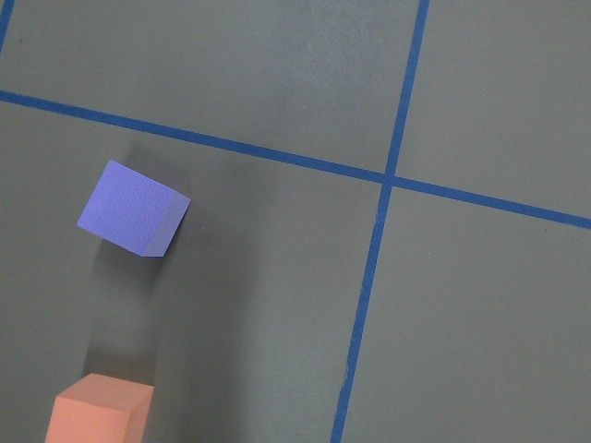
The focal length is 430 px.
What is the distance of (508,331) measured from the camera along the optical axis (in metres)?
0.419

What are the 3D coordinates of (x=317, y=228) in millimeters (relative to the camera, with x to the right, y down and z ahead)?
(21, 8, 418)

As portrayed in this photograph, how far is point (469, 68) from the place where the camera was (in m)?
0.434

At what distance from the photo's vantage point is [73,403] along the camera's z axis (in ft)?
1.111

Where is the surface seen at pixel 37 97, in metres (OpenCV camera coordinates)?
(-0.253, -0.120, 0.416)

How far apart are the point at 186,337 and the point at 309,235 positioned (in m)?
0.153

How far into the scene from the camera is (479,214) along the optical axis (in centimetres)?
42.5

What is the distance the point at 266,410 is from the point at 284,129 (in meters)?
0.272

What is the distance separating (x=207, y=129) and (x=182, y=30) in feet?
0.339

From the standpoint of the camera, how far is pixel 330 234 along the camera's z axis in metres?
0.418

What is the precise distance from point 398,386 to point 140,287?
0.266m

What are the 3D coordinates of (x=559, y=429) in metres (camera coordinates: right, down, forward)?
(0.258, 0.206, 0.415)

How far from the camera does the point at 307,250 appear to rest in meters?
0.417

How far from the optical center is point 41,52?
41.9cm

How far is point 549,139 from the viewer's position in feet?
1.418

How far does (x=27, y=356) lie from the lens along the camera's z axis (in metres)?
0.401

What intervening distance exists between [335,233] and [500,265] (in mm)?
168

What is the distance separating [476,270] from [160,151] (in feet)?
1.093
